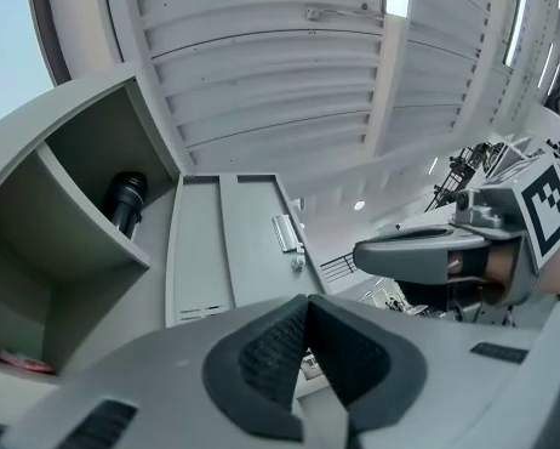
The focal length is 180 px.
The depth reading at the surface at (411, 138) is 187.7 cm.
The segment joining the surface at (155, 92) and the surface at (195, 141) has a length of 50.0 cm.
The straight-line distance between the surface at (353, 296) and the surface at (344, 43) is 713.2 cm.
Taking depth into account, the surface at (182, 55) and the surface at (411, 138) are 262.7 cm apart.
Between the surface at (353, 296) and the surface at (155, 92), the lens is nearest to the surface at (155, 92).
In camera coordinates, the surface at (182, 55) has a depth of 83.9 cm.
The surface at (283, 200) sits 44.1 cm from the camera.
